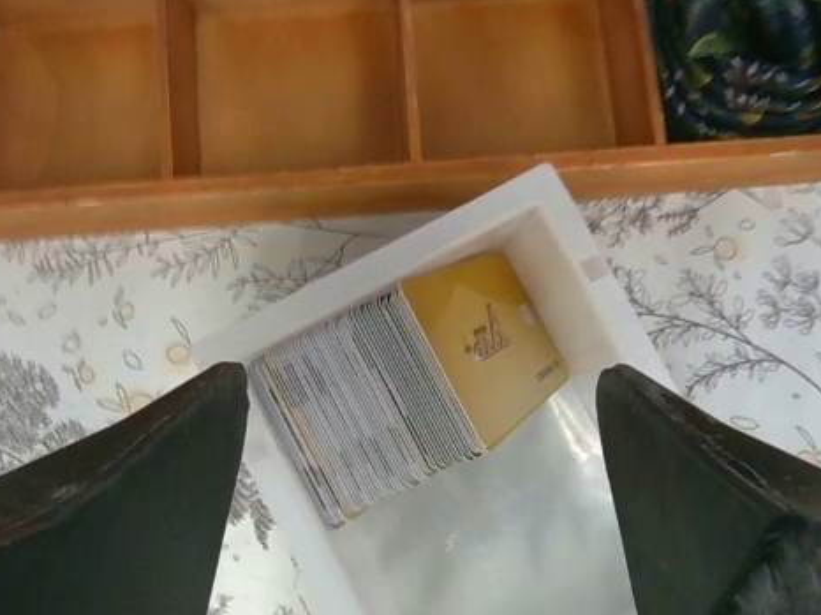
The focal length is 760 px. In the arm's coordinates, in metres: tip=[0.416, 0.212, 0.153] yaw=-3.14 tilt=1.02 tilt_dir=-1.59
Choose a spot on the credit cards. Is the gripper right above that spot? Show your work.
Credit cards: pixel (393, 400)
Spot straight below the gripper: (413, 384)
Error right in the picture ≈ -0.006 m
Error up in the picture ≈ -0.005 m
Picture right, in the arm's axes = (cos(yaw), sin(yaw)) = (cos(-3.14), sin(-3.14)) = (-1.000, -0.002)
Picture up, in the arm's axes = (-sin(yaw), cos(yaw)) = (0.002, -1.000)
Move = error right × picture right + error up × picture up = -0.006 × (-1.000, -0.002) + (-0.005) × (0.002, -1.000) = (0.006, 0.005) m
Target = tip + move = (0.416, 0.212) + (0.006, 0.005) = (0.422, 0.217) m
Length of the move = √(0.006² + 0.005²) = 0.008 m
Lined up (within 0.02 m)? 0.008 < 0.02, so yes
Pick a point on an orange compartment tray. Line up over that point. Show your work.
Orange compartment tray: pixel (199, 192)
Spot straight below the gripper: (413, 384)
Error right in the picture ≈ -0.071 m
Error up in the picture ≈ 0.063 m
Picture right, in the arm's axes = (cos(yaw), sin(yaw)) = (cos(-3.14), sin(-3.14)) = (-1.000, -0.002)
Picture up, in the arm's axes = (-sin(yaw), cos(yaw)) = (0.002, -1.000)
Move = error right × picture right + error up × picture up = -0.071 × (-1.000, -0.002) + 0.063 × (0.002, -1.000) = (0.071, -0.063) m
Target = tip + move = (0.416, 0.212) + (0.071, -0.063) = (0.487, 0.149) m
Length of the move = √(0.071² + (-0.063)²) = 0.095 m
Lined up to begin with (within 0.02 m)? 0.095 ≥ 0.02, so no
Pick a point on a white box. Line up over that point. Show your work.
White box: pixel (517, 559)
Spot straight below the gripper: (413, 384)
Error right in the picture ≈ 0.041 m
Error up in the picture ≈ -0.064 m
Picture right, in the arm's axes = (cos(yaw), sin(yaw)) = (cos(-3.14), sin(-3.14)) = (-1.000, -0.002)
Picture up, in the arm's axes = (-sin(yaw), cos(yaw)) = (0.002, -1.000)
Move = error right × picture right + error up × picture up = 0.041 × (-1.000, -0.002) + (-0.064) × (0.002, -1.000) = (-0.041, 0.064) m
Target = tip + move = (0.416, 0.212) + (-0.041, 0.064) = (0.375, 0.276) m
Length of the move = √((-0.041)² + 0.064²) = 0.076 m
Lined up to begin with (within 0.02 m)? 0.076 ≥ 0.02, so no
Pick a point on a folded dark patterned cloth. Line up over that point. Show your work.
Folded dark patterned cloth: pixel (749, 22)
Spot straight below the gripper: (413, 384)
Error right in the picture ≈ 0.116 m
Error up in the picture ≈ 0.124 m
Picture right, in the arm's axes = (cos(yaw), sin(yaw)) = (cos(-3.14), sin(-3.14)) = (-1.000, -0.002)
Picture up, in the arm's axes = (-sin(yaw), cos(yaw)) = (0.002, -1.000)
Move = error right × picture right + error up × picture up = 0.116 × (-1.000, -0.002) + 0.124 × (0.002, -1.000) = (-0.116, -0.124) m
Target = tip + move = (0.416, 0.212) + (-0.116, -0.124) = (0.300, 0.088) m
Length of the move = √((-0.116)² + (-0.124)²) = 0.170 m
Lined up to begin with (within 0.02 m)? 0.170 ≥ 0.02, so no
